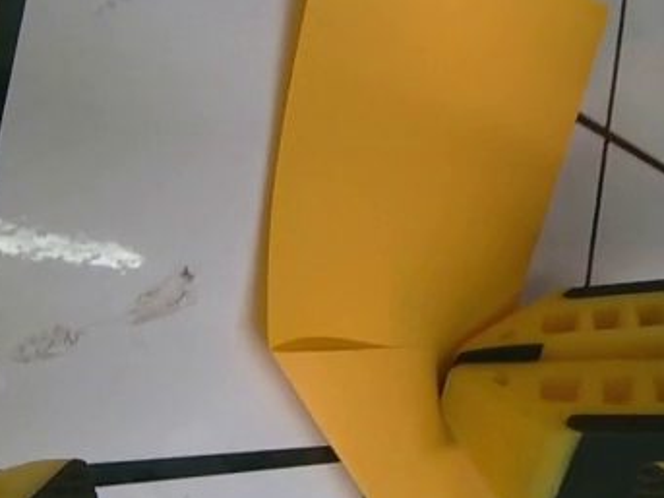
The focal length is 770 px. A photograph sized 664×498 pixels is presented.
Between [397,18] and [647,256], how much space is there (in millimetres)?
172

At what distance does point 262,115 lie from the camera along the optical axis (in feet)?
0.48

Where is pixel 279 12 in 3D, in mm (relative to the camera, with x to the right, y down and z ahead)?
(-10, -46, 146)

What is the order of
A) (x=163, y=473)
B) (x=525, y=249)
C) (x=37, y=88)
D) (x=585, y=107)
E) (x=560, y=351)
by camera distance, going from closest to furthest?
1. (x=37, y=88)
2. (x=163, y=473)
3. (x=560, y=351)
4. (x=525, y=249)
5. (x=585, y=107)

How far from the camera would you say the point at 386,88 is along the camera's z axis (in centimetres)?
16.7

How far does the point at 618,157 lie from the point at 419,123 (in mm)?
119

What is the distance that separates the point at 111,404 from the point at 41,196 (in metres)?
0.04

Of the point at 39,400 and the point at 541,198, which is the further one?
the point at 541,198

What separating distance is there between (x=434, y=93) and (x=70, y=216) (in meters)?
0.09

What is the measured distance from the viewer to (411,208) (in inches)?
6.97

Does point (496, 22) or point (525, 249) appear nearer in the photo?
point (496, 22)

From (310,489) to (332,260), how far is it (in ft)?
0.16

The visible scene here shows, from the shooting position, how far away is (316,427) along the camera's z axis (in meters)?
0.17

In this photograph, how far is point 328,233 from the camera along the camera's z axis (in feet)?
0.53

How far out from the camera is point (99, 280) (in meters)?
0.12

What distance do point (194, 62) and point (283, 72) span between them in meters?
0.02

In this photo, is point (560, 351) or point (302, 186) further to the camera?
point (560, 351)

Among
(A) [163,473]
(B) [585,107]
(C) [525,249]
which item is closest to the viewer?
(A) [163,473]

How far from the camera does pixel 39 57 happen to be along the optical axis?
11.4cm

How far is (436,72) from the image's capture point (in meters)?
0.18

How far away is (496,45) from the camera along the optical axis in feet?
0.62

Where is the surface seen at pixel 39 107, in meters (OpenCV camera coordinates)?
(-0.044, -0.021, 0.114)

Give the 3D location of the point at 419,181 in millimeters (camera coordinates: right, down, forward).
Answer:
(20, -16, 177)
